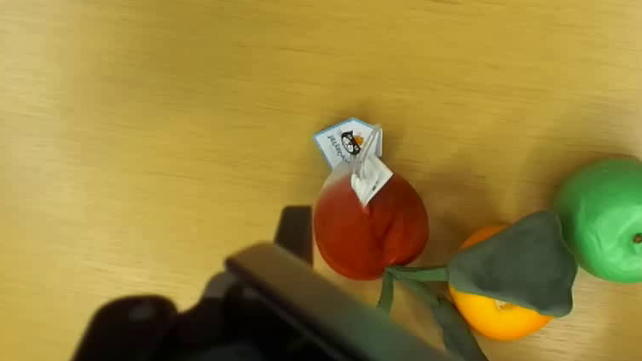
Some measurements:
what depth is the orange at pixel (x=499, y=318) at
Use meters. Close to 0.41 m.
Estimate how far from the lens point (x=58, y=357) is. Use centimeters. Roughly 56 cm from the viewpoint.
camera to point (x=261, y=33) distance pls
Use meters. It's 0.44 m away.
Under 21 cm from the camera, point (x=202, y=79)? No
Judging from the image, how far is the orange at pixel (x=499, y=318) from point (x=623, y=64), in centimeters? Around 19 cm.
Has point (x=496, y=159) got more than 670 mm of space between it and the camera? No
